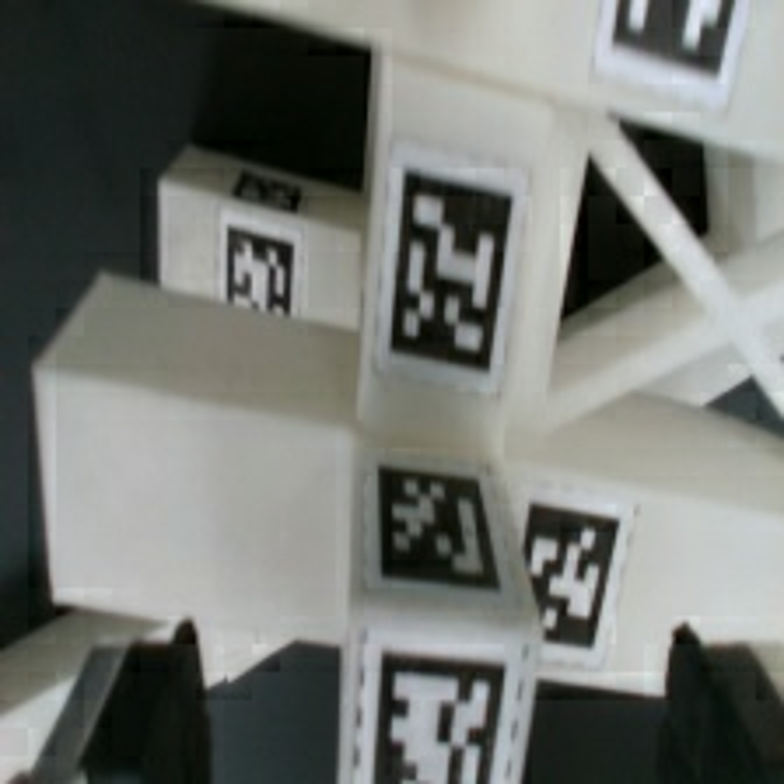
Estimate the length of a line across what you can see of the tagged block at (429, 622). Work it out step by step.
True size ~ 2.8 cm
Opposite edges: (351, 617), (536, 631)
Size in the image = sqrt((536 - 351)**2 + (631 - 617)**2) = 186 px
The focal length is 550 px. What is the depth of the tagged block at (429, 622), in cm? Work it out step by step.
Distance from the camera = focal length * true size / size in the image = 550 * 2.8 / 186 = 8.3 cm
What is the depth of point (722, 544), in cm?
11.9
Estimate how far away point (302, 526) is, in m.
0.111
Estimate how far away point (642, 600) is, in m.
0.121
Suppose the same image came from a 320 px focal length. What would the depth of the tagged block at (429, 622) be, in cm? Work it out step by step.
Distance from the camera = focal length * true size / size in the image = 320 * 2.8 / 186 = 4.8 cm
